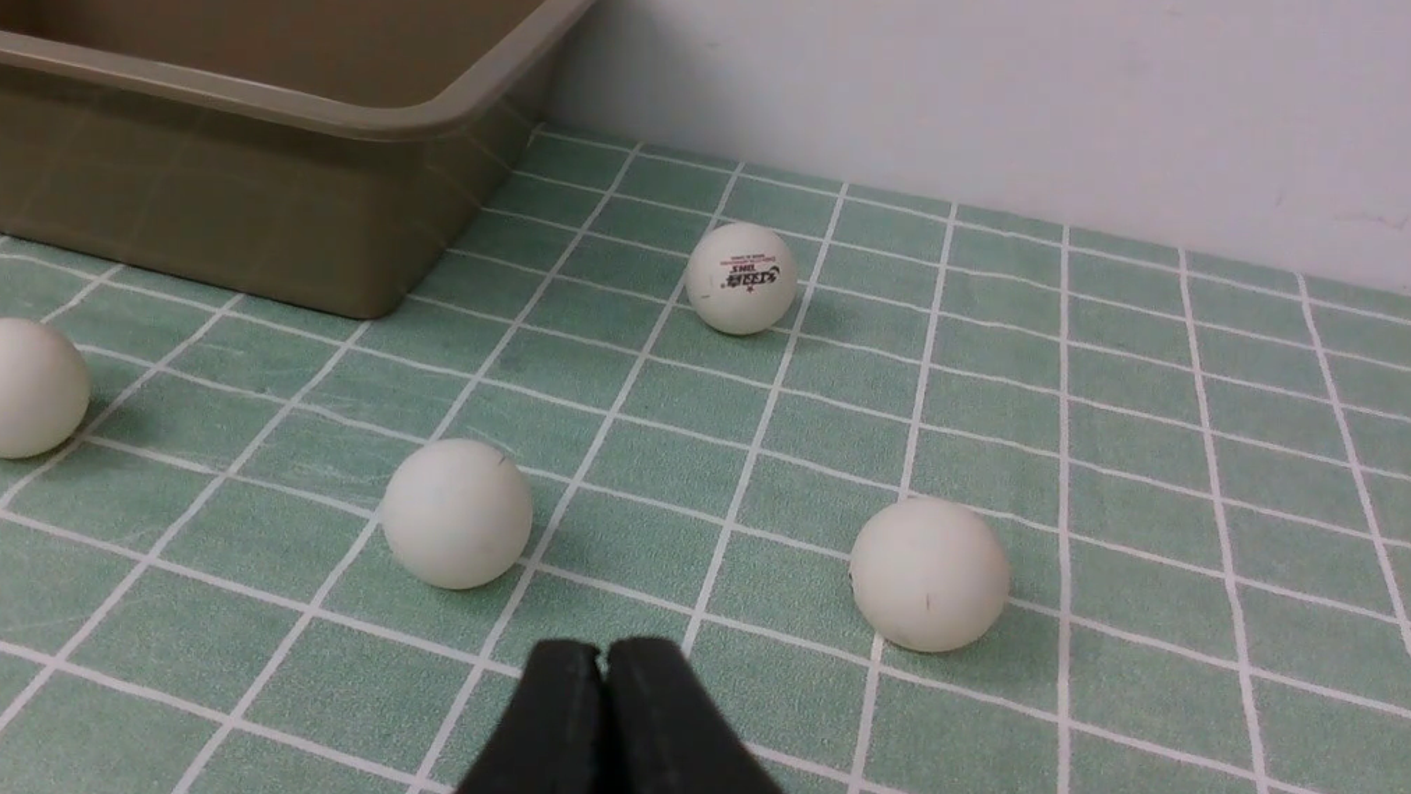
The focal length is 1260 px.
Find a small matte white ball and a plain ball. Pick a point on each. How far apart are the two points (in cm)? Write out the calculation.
Small matte white ball: at (13, 374), depth: about 35.5 cm
Plain ball: at (930, 577), depth: about 32.4 cm
Gap in the image plane: about 25.3 cm
Depth gap = 35.5 - 32.4 = 3.1 cm
Total distance = sqrt(gap in the image plane^2 + depth gap^2) = sqrt(25.3^2 + 3.1^2) = 25.5 cm
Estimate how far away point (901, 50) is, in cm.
54.9
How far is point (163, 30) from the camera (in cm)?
60.9
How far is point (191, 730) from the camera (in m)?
0.301
